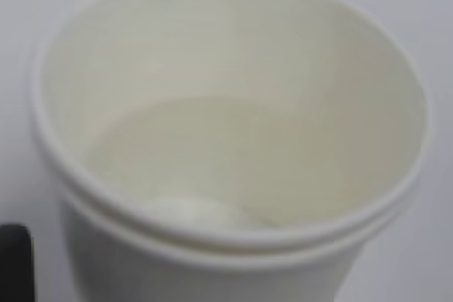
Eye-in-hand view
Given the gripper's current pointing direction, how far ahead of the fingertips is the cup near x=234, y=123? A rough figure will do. 47 mm.
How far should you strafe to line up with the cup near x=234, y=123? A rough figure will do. Roughly 6 mm to the left.
